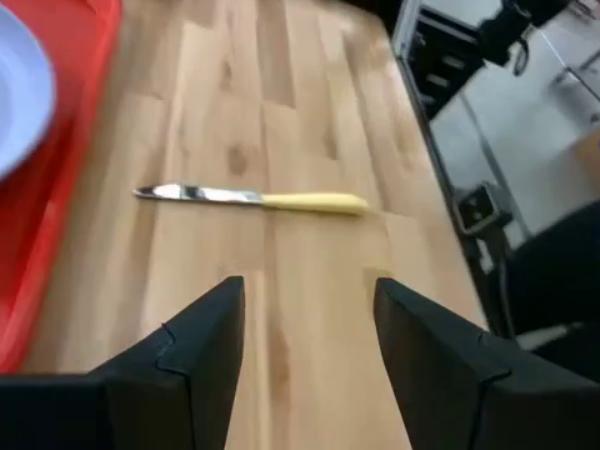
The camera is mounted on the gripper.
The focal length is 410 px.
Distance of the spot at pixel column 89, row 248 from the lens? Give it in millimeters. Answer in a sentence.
In this image, the depth of the spot at pixel column 89, row 248 is roughly 277 millimeters.
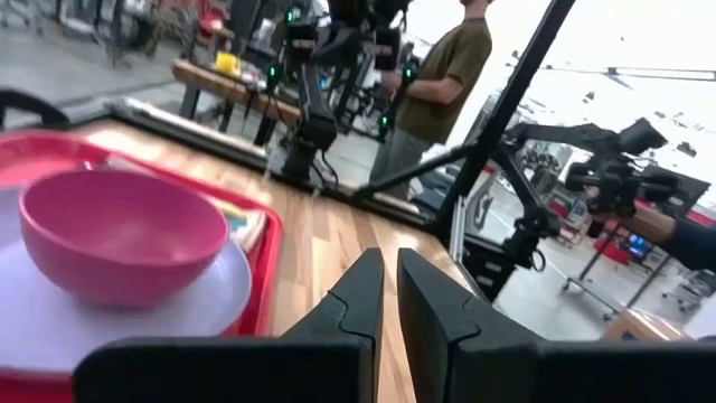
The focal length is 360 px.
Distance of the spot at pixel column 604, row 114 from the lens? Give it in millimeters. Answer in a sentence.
In this image, the depth of the spot at pixel column 604, row 114 is roughly 4018 millimeters.
